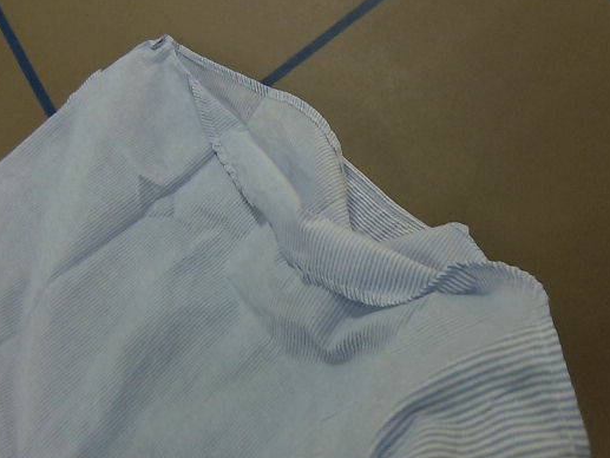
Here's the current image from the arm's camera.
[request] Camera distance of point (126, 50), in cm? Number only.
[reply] 49.0
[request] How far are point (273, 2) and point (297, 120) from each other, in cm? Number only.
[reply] 12.3
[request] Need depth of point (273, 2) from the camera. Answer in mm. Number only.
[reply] 457
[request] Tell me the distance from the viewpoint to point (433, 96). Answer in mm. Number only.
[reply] 388
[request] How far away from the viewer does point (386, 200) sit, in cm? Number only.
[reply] 36.9
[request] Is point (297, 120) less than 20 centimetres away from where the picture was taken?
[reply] nope
